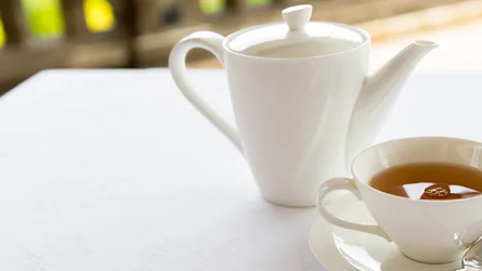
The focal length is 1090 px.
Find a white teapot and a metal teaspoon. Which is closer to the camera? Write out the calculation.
White teapot: pixel (299, 97), depth ≈ 71.1 cm
Metal teaspoon: pixel (472, 265), depth ≈ 63.7 cm
Comparison: 63.7 < 71.1
Closer to the camera: metal teaspoon
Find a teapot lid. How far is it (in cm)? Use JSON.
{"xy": [297, 37], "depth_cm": 73.0}
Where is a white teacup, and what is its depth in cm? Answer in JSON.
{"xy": [424, 215], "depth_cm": 62.9}
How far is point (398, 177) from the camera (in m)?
0.69
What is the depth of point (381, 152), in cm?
69.8
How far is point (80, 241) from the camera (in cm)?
71.9
